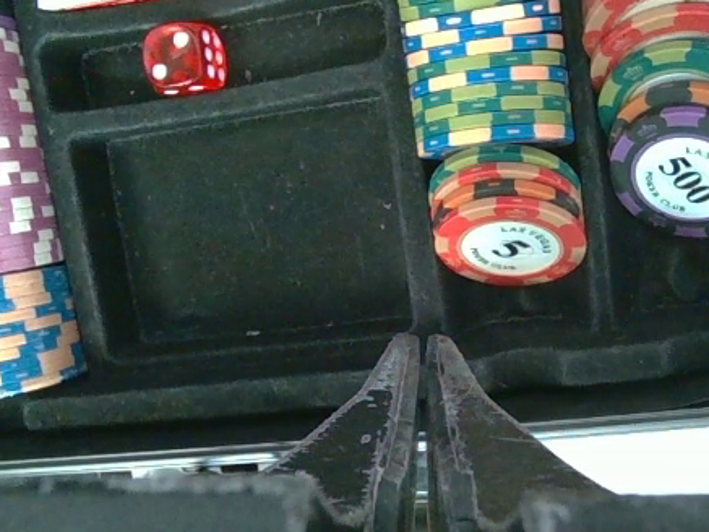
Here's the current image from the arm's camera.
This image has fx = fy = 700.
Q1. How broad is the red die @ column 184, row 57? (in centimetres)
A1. I'd estimate 2.2 centimetres.

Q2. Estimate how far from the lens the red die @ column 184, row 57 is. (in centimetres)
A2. Estimated at 18.9 centimetres.

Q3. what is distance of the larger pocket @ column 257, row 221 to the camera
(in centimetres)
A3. That's 21.0 centimetres.

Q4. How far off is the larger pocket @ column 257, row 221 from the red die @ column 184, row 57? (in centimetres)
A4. Straight line: 5.0 centimetres.

